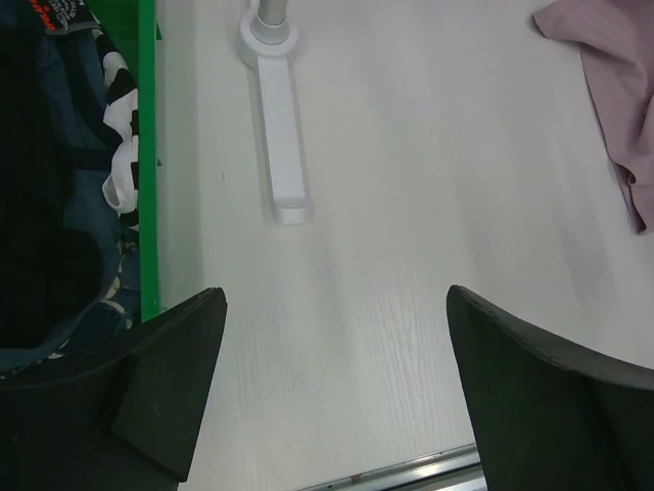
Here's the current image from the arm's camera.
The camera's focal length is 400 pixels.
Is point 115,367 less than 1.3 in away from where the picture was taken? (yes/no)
no
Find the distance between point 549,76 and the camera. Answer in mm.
470 mm
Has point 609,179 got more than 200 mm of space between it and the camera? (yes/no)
yes
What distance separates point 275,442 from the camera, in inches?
13.0 in
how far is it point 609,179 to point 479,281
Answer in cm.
21.7 cm
